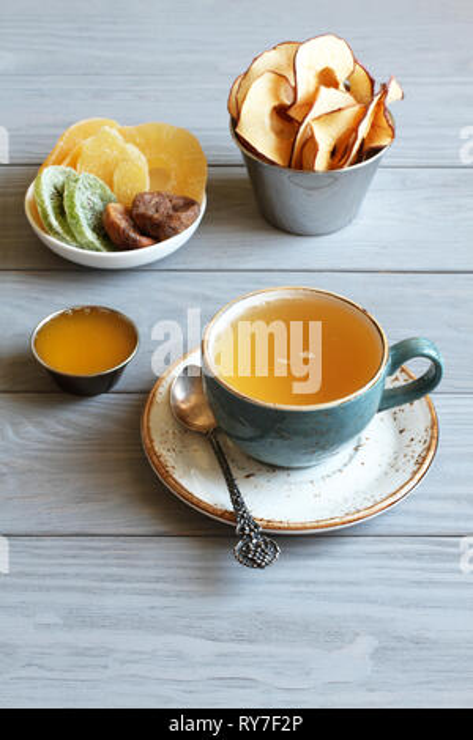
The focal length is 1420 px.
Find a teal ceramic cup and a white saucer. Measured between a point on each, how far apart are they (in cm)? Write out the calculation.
Teal ceramic cup: at (312, 419), depth: about 70.3 cm
White saucer: at (294, 488), depth: about 73.6 cm
Difference in the image plane: about 3.8 cm
Depth difference = 73.6 - 70.3 = 3.3 cm
Straight-line distance = sqrt(difference in the image plane^2 + depth difference^2) = sqrt(3.8^2 + 3.3^2) = 5.0 cm
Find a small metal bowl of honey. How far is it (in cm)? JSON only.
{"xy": [85, 347], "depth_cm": 82.5}
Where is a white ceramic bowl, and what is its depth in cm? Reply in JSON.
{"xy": [111, 255], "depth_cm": 88.7}
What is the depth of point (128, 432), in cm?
79.4
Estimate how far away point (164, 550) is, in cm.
73.2
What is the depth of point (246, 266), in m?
0.915
